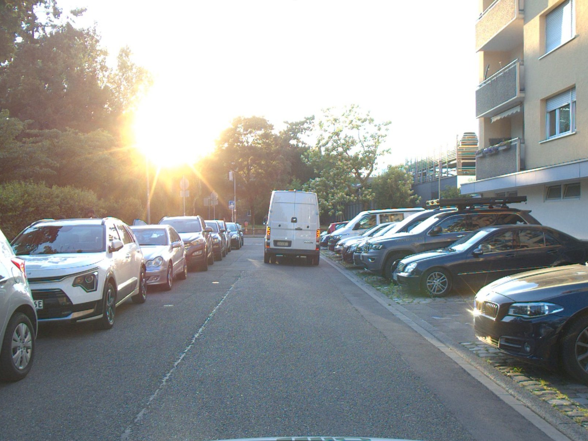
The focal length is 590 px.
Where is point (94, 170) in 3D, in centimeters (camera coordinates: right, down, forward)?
(-1143, -274, 3404)

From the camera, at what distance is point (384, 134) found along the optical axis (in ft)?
193

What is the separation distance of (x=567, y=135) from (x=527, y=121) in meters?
3.06

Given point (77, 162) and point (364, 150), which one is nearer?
point (77, 162)

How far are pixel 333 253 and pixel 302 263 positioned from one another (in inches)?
323

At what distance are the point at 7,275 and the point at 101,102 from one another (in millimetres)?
42236

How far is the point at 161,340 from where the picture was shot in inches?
297

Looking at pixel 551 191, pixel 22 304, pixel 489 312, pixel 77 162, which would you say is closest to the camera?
pixel 22 304

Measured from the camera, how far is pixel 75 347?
718 cm

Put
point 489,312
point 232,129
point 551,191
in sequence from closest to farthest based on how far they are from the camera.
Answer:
1. point 489,312
2. point 551,191
3. point 232,129

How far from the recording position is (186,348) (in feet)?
23.2

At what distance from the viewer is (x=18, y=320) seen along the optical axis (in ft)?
18.1

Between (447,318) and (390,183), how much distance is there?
61.3m

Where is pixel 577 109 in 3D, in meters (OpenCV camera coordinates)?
(8.67, -3.25, 18.18)

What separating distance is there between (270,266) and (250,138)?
59.8 m

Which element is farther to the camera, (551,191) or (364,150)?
(364,150)

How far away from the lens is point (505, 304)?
20.3 feet

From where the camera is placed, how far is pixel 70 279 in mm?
7637

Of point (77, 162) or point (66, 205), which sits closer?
point (66, 205)

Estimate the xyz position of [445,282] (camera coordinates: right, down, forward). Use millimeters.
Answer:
(3193, 1231, 12475)

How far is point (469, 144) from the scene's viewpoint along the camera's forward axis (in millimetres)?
61792

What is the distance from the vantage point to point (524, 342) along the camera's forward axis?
5851mm

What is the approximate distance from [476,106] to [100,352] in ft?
73.8
